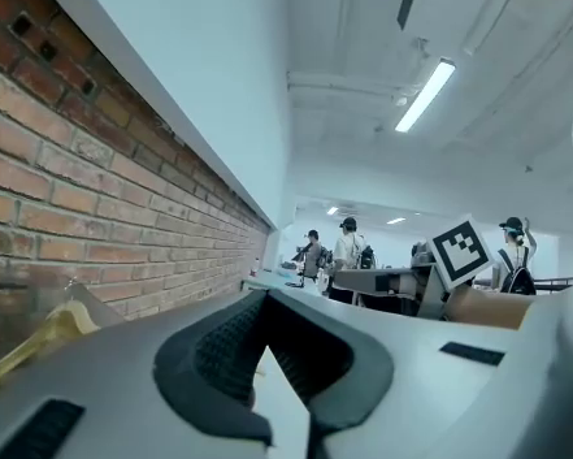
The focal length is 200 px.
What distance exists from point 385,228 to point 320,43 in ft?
12.971

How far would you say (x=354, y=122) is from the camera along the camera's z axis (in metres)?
2.586

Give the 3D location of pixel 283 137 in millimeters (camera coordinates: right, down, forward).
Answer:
(-14, -1061, 2097)

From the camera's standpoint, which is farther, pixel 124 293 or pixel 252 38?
pixel 252 38

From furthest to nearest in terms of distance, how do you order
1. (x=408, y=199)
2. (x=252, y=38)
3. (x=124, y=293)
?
(x=408, y=199), (x=252, y=38), (x=124, y=293)

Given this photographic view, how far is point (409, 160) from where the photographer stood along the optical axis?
3065 millimetres

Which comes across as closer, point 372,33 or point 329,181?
point 372,33

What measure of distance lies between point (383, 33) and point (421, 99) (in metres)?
0.799

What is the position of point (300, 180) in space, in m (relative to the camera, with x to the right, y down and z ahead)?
(0.255, -0.842, 3.295)

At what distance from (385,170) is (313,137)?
4.486 ft

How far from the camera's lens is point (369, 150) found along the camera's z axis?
3.132 m

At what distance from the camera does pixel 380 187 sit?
3.155m

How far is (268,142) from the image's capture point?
1.393 meters

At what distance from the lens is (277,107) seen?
1447mm

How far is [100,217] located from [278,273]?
262.8cm

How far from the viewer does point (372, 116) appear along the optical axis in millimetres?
2356

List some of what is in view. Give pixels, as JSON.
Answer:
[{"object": "hanger", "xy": [43, 338]}]

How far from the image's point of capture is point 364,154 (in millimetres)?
3148
